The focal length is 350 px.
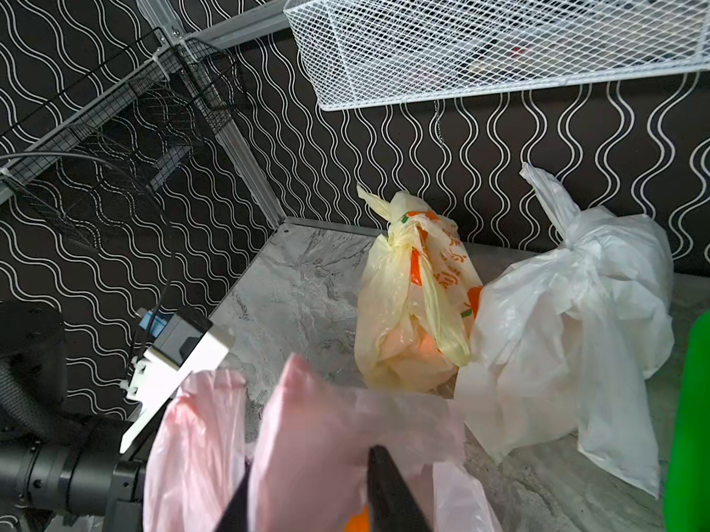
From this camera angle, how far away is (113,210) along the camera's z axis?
59.6 centimetres

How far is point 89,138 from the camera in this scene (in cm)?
54.5

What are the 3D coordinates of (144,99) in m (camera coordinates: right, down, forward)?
(-0.386, -0.283, 0.606)

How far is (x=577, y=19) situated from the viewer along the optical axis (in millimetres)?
261

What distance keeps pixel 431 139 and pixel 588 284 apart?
31.0 cm

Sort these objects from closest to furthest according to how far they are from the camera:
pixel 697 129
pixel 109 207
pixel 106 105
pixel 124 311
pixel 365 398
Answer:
pixel 365 398 → pixel 697 129 → pixel 106 105 → pixel 109 207 → pixel 124 311

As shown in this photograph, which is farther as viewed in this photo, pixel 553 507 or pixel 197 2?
pixel 197 2

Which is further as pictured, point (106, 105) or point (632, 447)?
point (106, 105)

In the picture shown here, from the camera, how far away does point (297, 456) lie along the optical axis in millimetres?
87

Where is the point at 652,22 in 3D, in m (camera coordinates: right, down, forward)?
(0.190, -0.146, 0.246)

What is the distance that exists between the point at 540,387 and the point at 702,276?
33.1 cm

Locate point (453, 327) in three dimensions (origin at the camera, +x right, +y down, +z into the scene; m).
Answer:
(0.095, 0.057, 0.355)

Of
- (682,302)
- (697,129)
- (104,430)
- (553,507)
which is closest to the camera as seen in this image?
(104,430)

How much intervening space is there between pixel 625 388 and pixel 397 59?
314 mm

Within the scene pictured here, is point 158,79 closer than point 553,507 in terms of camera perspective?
No

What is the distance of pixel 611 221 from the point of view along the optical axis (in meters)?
0.371

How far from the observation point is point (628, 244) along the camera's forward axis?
1.125ft

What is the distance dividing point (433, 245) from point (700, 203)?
31.3cm

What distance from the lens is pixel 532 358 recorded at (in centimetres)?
33.1

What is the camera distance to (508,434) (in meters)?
0.381

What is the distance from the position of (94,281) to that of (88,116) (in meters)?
0.260

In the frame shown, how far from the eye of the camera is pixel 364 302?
1.444ft

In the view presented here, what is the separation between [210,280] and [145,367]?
0.598 metres
